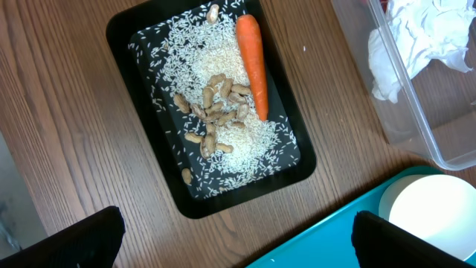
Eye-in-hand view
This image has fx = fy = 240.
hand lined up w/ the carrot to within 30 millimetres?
No.
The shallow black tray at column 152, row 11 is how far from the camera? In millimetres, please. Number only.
313
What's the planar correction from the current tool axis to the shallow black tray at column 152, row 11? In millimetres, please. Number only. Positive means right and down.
-112, -78
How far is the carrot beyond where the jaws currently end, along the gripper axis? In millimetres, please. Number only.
250
